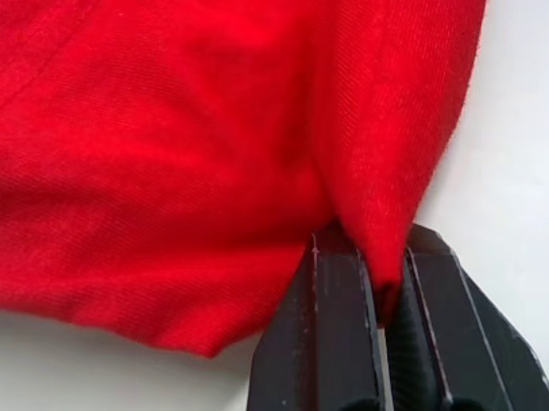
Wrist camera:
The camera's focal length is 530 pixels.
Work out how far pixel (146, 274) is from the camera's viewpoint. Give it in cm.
9
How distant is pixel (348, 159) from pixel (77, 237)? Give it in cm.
5
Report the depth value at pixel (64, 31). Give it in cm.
11
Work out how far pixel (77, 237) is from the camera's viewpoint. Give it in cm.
9
